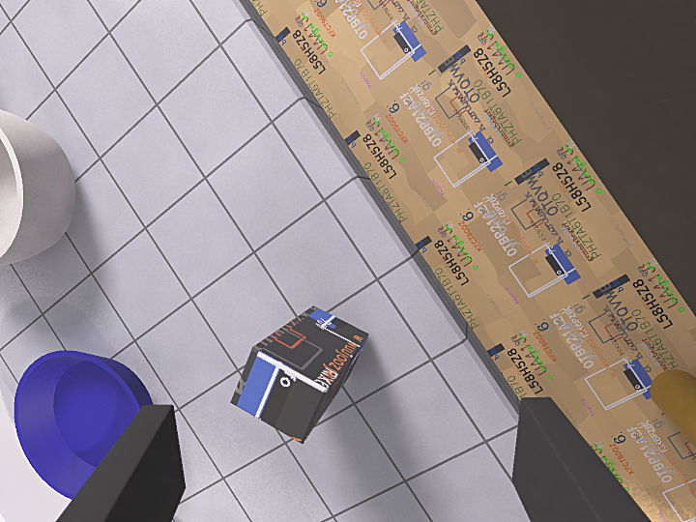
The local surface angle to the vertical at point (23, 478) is 0 degrees.
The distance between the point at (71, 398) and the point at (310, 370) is 15.9 centimeters.
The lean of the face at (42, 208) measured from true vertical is 3 degrees.
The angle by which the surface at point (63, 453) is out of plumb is 28 degrees.
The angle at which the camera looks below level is 73 degrees.
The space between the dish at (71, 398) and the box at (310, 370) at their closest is 7.3 centimeters.
